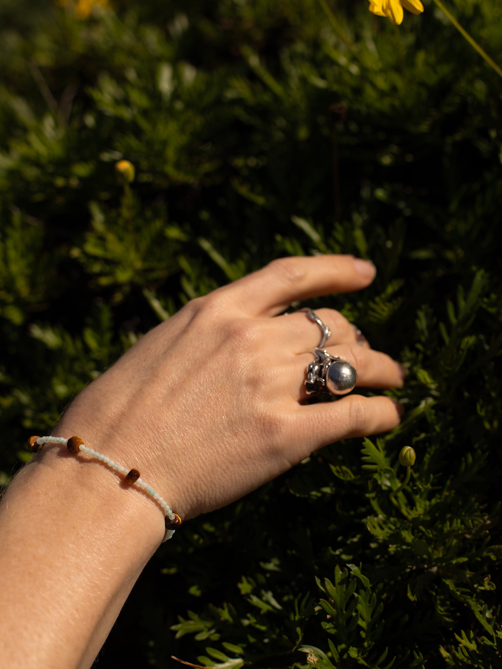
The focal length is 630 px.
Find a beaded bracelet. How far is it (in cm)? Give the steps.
Position in the image: (128, 474)
Opposite edges: (29, 437), (181, 519)
Size in pixels = sqrt((181 - 29)**2 + (519 - 437)**2) = 173 px
Real size ~ 6.2 cm
Depth = focal length * real size / size in pixels = 630 * 6.2 / 173 = 22.6 cm
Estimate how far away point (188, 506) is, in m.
0.23
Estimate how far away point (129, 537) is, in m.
0.21
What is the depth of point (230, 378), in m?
0.25
